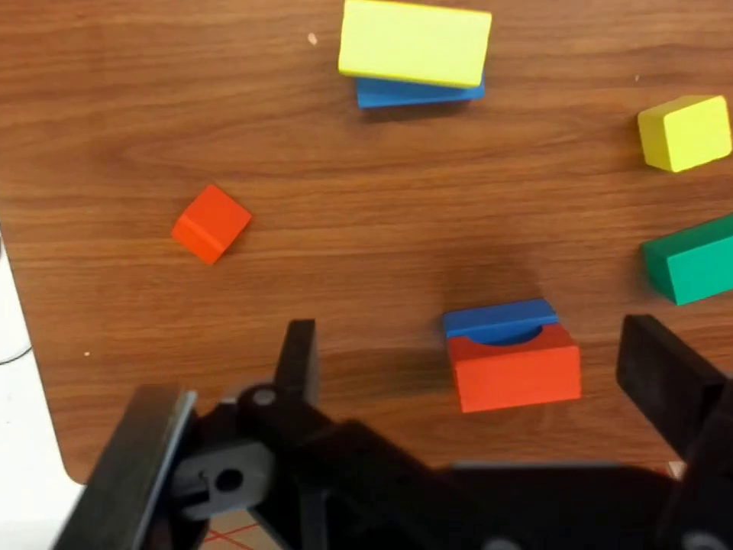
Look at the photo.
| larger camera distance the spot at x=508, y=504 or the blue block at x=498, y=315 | the blue block at x=498, y=315 |
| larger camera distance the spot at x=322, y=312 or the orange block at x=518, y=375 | the spot at x=322, y=312 |
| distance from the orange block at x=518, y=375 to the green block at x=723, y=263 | 5 inches |
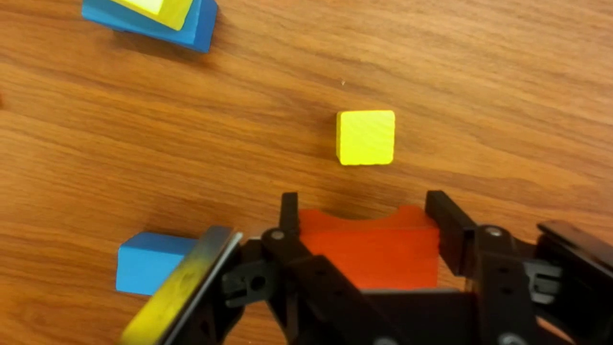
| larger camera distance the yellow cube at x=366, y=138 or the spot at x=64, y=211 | the spot at x=64, y=211 |
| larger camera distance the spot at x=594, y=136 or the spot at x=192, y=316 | the spot at x=594, y=136 |
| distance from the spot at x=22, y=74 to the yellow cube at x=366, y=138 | 8 inches |
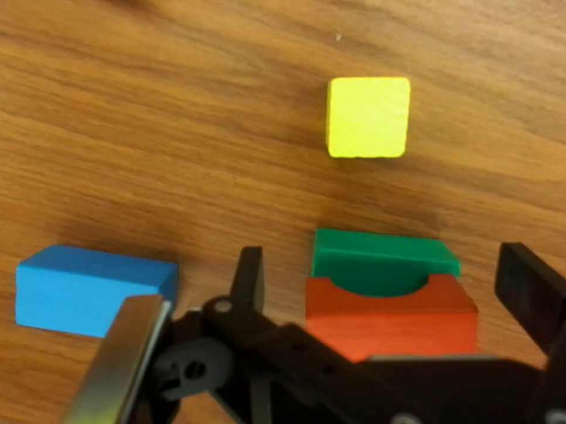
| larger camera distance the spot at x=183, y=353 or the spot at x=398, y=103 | the spot at x=398, y=103 |
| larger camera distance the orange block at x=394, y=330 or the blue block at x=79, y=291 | the blue block |
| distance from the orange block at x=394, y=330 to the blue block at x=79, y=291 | 5 inches |
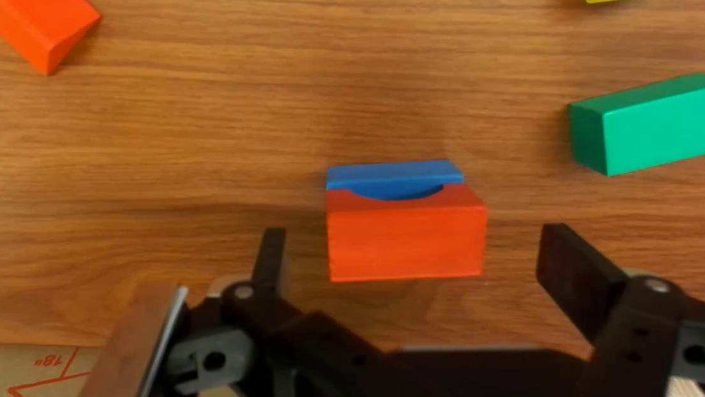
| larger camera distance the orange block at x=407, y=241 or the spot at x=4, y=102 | the spot at x=4, y=102 |
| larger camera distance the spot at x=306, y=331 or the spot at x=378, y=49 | the spot at x=378, y=49 |
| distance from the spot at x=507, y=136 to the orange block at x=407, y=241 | 3 inches |
